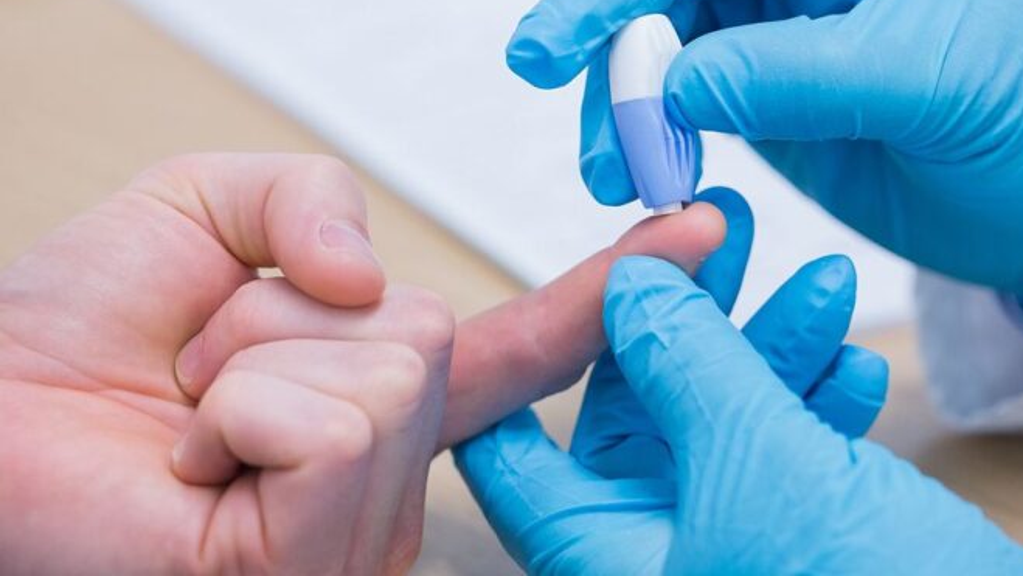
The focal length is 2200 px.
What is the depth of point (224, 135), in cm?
72.2
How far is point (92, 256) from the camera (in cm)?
49.5
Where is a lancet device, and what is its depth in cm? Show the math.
Pixel: (649, 117)
Opposite edges: (635, 19), (668, 213)
Size in pixels = √((668 - 635)² + (213 - 19)²) = 197 px
True size ≈ 4.4 cm
Depth = focal length · true size / size in pixels = 2200 · 4.4 / 197 = 49.1 cm
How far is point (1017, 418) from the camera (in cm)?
57.0
